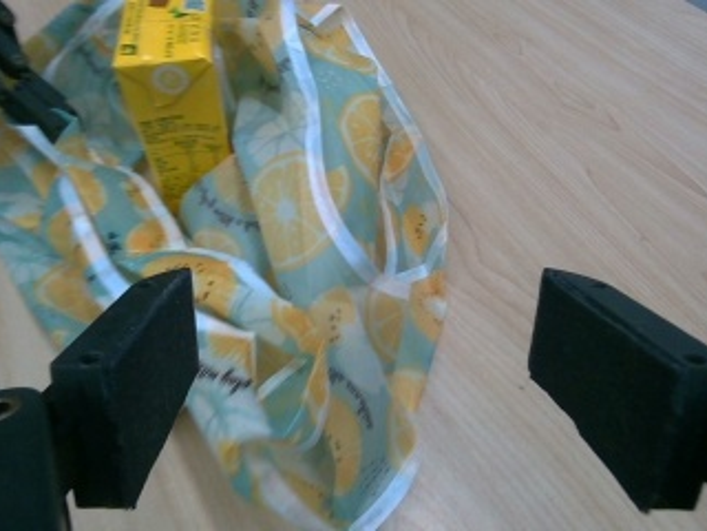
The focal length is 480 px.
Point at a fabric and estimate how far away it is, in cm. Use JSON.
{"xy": [305, 233], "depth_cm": 19.8}
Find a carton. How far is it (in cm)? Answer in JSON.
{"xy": [164, 58], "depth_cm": 19.6}
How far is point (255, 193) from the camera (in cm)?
21.2
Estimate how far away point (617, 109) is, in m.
0.346
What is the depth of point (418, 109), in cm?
34.0
